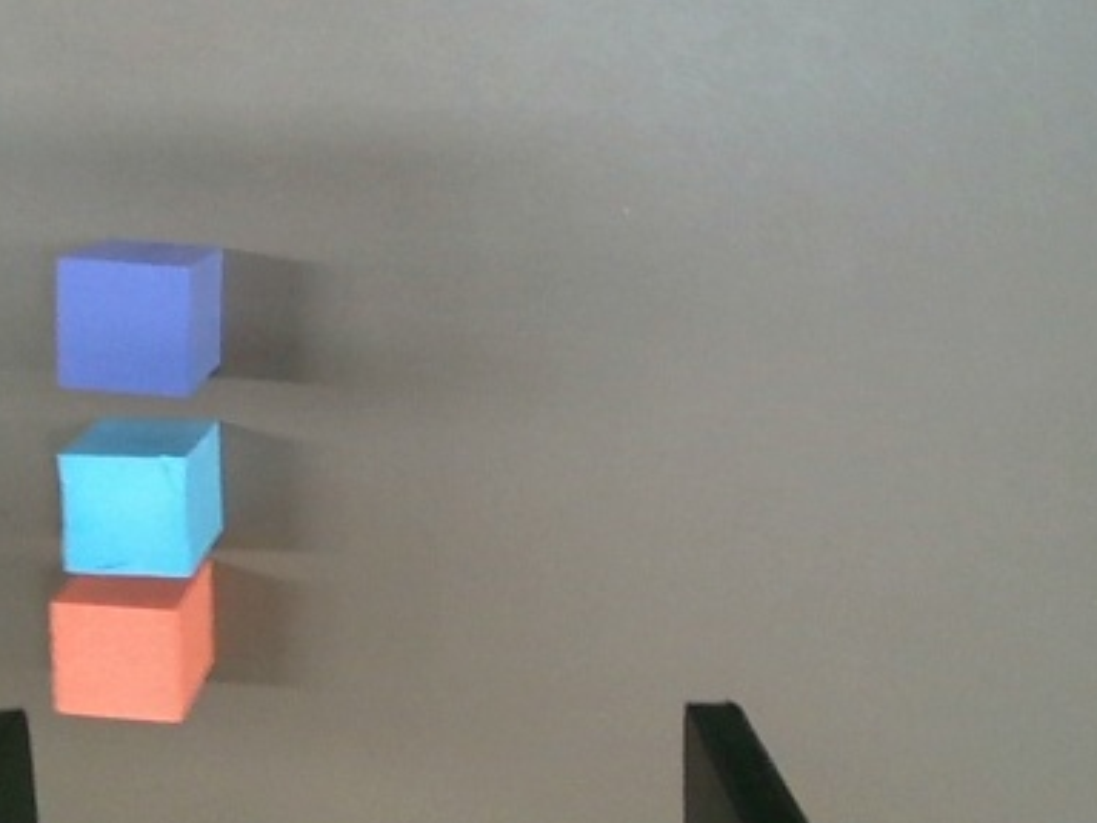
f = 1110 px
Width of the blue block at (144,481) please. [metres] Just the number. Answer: 0.076
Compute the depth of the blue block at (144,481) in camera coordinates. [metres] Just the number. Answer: 0.511
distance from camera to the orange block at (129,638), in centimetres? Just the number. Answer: 53.4
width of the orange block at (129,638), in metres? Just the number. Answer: 0.078
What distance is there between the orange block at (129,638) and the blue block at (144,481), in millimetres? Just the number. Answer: 84
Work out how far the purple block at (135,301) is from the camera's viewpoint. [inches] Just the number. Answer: 19.3
